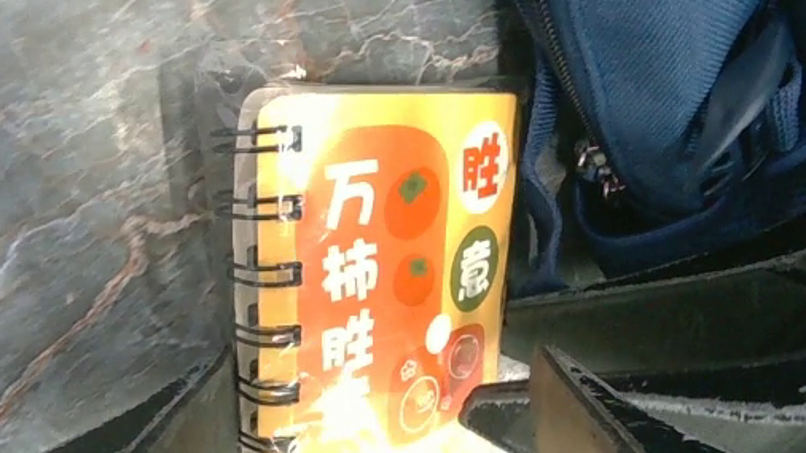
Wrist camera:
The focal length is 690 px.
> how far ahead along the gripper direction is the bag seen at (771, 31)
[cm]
The bag seen at (771, 31): 4.9 centimetres.
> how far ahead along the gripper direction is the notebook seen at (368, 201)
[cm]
The notebook seen at (368, 201): 1.9 centimetres.
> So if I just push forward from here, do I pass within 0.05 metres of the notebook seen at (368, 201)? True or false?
true
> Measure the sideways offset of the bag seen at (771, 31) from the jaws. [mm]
Something like 81 millimetres to the right.
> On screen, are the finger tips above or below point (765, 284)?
In the image, the finger tips are below point (765, 284).
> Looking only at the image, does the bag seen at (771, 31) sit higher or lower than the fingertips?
In the image, the bag seen at (771, 31) appears higher than the fingertips.
